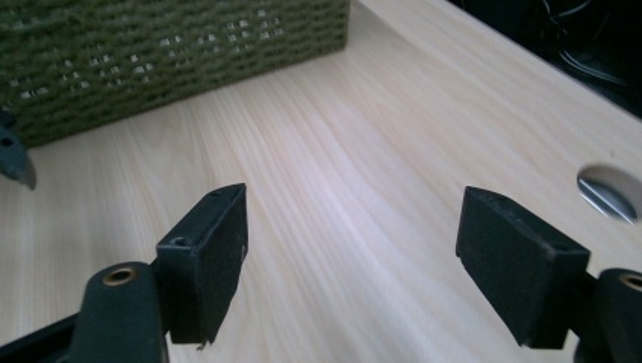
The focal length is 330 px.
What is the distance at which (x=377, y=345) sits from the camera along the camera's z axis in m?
0.178

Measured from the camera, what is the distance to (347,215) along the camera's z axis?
22.5 centimetres

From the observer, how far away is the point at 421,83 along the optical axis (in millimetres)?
304

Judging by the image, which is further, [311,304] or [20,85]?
[20,85]

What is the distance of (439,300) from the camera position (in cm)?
19.2

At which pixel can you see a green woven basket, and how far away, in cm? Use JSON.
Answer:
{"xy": [174, 52], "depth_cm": 26.4}

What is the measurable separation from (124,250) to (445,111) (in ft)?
0.877

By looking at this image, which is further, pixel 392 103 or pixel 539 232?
pixel 392 103

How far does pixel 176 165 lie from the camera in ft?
0.831

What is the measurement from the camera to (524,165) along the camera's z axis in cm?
24.8

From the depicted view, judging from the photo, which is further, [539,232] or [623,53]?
[623,53]

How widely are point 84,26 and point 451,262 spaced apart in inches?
11.44

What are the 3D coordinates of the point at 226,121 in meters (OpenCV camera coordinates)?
(-0.080, -0.051, 0.280)

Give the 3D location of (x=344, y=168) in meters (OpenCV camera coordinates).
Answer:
(0.018, -0.010, 0.248)

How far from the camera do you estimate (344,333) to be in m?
0.182

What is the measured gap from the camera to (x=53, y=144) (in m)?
0.270

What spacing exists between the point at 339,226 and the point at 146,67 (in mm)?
199

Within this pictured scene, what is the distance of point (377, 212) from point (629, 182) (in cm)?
19.2
